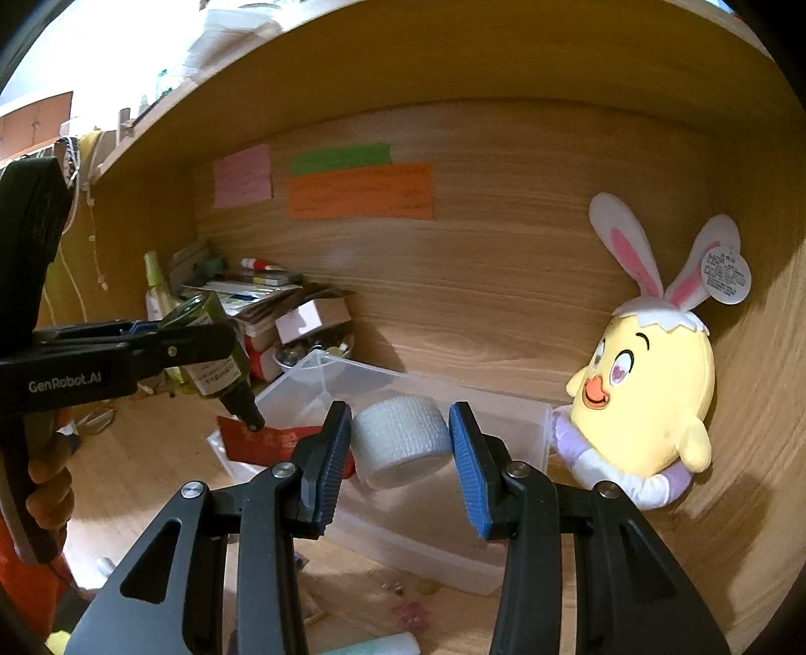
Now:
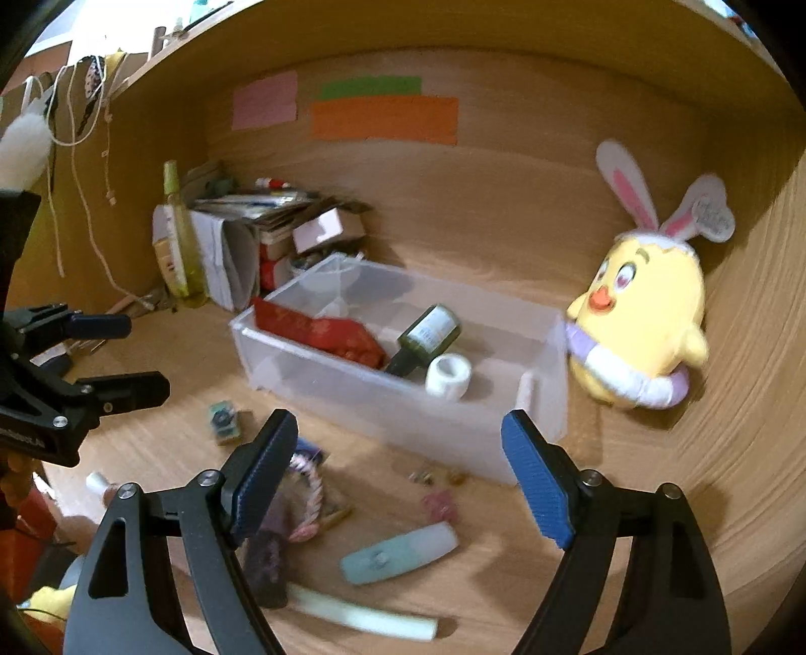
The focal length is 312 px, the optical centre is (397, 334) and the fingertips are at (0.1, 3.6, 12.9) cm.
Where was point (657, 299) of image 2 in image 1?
[657, 391]
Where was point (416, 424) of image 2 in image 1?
[393, 537]
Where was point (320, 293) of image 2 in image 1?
[307, 385]
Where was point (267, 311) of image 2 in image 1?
[234, 432]
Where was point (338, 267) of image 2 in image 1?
[320, 362]
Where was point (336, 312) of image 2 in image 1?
[319, 409]
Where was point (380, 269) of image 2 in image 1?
[360, 367]
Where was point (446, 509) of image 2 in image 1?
[414, 619]
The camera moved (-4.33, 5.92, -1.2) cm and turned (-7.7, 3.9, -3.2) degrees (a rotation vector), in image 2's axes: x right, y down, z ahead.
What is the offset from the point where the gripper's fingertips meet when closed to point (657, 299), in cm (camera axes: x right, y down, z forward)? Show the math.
Match in image 1: (657, 391)
Lens distortion: too large to triangulate
Depth ≈ 19.4 cm
Right of the camera ≈ 21.9 cm
Down from the camera ≈ -3.0 cm
Offset = (right, down, depth) - fingertips = (21.9, -3.0, 19.4) - (0.1, 3.6, 12.9) = (21.8, -6.6, 6.5) cm
If I closed now, would that point be between the fingertips? no
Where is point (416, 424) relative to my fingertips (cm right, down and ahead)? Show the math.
Match in image 1: (393, 537)
Lens distortion: too large to triangulate
Depth ≈ 20.7 cm
Right of the camera = (x - centre x) * depth / focal length = (416 - 397) * 20.7 / 312 = 1.3 cm
Down from the camera = (y - centre y) * depth / focal length = (424 - 334) * 20.7 / 312 = 6.0 cm
Offset = (right, down, depth) - fingertips = (1.3, 6.0, 20.7) - (0.1, 3.6, 12.9) = (1.2, 2.4, 7.8) cm
If I closed now, would that point be between the fingertips? no
